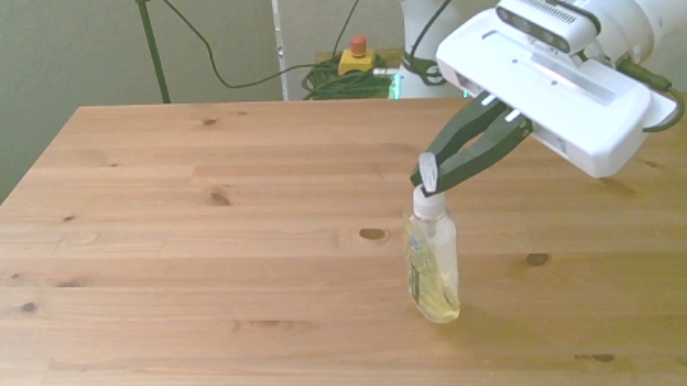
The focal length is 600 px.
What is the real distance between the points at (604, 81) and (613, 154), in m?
0.07
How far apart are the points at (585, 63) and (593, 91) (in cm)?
3.0
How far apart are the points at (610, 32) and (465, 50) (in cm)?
12.4
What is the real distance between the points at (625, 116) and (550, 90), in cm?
6.3
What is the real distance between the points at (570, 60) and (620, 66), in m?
0.04
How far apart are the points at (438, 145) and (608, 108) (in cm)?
13.4
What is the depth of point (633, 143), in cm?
44.1
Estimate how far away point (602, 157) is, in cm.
43.2
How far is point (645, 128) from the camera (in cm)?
44.4
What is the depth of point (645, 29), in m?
0.48
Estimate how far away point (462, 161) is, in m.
0.48
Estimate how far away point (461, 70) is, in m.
0.54
